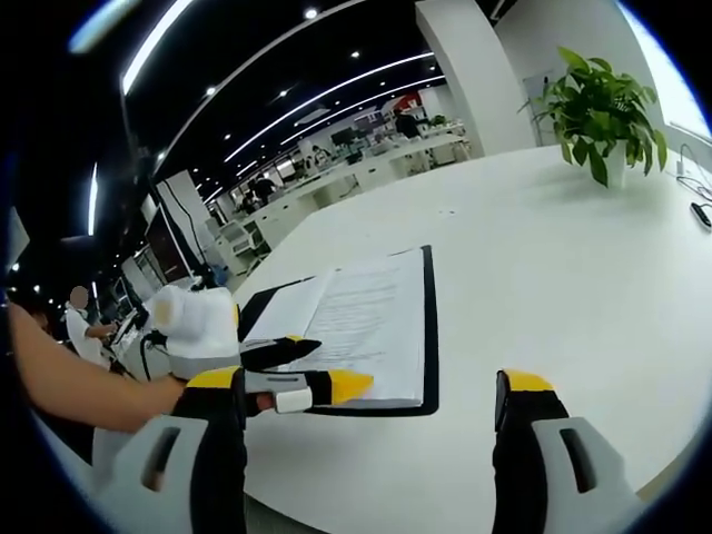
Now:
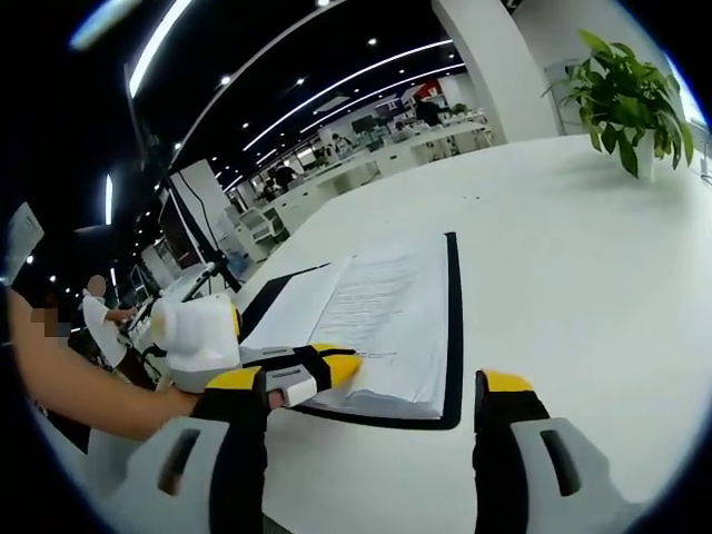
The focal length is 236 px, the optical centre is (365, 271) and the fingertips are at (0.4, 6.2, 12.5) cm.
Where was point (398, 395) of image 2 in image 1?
[383, 388]
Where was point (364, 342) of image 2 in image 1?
[350, 345]
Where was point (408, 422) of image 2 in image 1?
[393, 411]
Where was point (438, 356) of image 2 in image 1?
[417, 354]
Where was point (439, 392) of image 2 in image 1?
[419, 384]
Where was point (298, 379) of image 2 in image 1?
[293, 387]
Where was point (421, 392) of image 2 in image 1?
[403, 384]
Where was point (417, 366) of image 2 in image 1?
[399, 363]
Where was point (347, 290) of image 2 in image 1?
[332, 300]
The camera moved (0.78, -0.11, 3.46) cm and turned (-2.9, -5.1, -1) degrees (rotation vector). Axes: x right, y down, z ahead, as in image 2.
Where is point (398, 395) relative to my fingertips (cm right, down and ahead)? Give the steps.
In image 1: (383, 388)
Lens distortion: significant, but it mostly cancels in the depth
Corrected for the turn = (383, 388) rotated by (2.9, 5.1, 1) degrees = (402, 375)
Shift in y = 375 - 395 = -20 px
Pixels from centre = 375 - 271 = 104 px
Depth = (focal length * move down - pixels from centre * move ahead) / shift = (236 * (-0.11) - 104 * 3.46) / (-20) = (-25.96 - 359.84) / (-20) = -385.8 / (-20) = 19.3 cm
Right of the camera: about 3.0 cm
Down from the camera: about 11.3 cm
From the fingertips = (right, down, depth) - fingertips = (3.0, 11.3, 19.3) - (0.4, 6.2, 12.5) = (2.6, 5.1, 6.8) cm
Would closing now pinch that exact spot? no
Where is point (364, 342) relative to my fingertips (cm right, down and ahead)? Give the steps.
In image 1: (350, 345)
Lens distortion: too large to triangulate
Depth by eye: about 26.3 cm
Right of the camera: about -0.1 cm
Down from the camera: about 8.1 cm
From the fingertips = (right, down, depth) - fingertips = (-0.1, 8.1, 26.3) - (0.4, 6.2, 12.5) = (-0.5, 1.9, 13.8) cm
Would closing now pinch that exact spot? no
